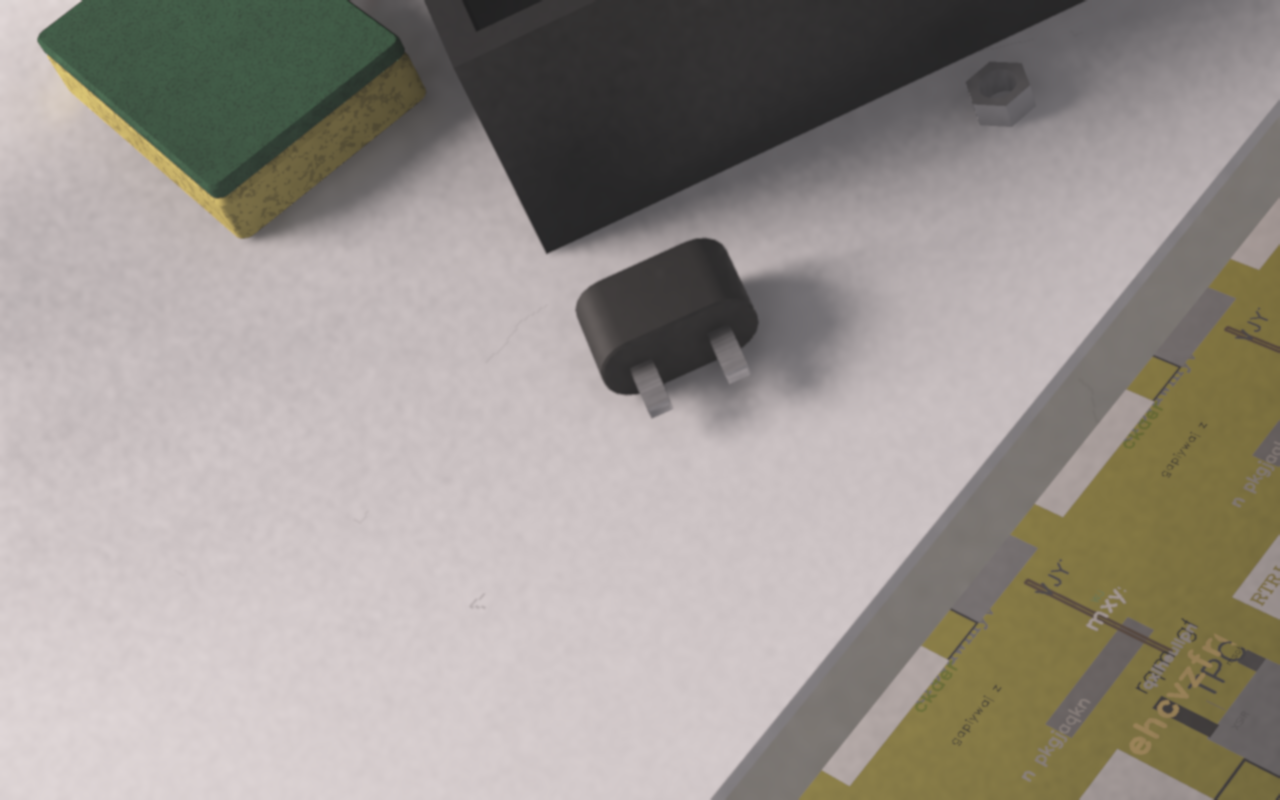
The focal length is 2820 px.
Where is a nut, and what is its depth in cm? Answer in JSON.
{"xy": [997, 83], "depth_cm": 76.9}
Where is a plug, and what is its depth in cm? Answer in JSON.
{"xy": [668, 321], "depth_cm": 72.8}
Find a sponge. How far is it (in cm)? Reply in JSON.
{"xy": [236, 91], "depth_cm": 83.2}
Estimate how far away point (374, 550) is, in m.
0.738
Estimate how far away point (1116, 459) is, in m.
1.861
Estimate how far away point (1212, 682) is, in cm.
173.5
